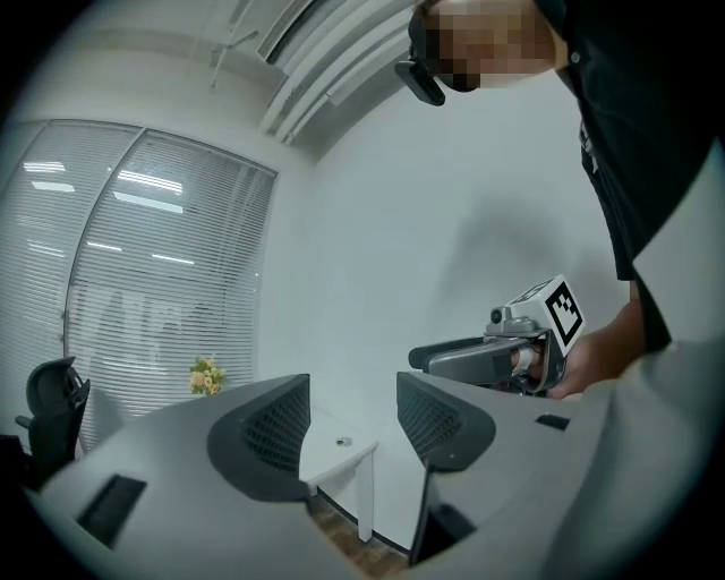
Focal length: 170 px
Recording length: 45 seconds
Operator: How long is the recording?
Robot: 45 seconds
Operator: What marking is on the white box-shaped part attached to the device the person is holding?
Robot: It has a black and white square marker with a blocky pattern.
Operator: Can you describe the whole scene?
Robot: A wide-angle view from a gripper shows a white-walled room with blinds on the left and pipes along the ceiling. A person in dark clothing on the right holds a grey gripper-like device, and their face is blurred out. A black chair, some yellowish flowers and part of a white table are also visible.
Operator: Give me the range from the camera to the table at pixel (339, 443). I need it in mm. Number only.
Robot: 527
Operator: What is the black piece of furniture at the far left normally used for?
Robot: Sitting on
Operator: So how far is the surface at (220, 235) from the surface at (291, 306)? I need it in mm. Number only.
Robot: 625
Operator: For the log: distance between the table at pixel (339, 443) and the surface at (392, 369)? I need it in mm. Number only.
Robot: 365
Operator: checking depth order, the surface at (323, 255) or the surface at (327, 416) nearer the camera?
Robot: surface at (327, 416)
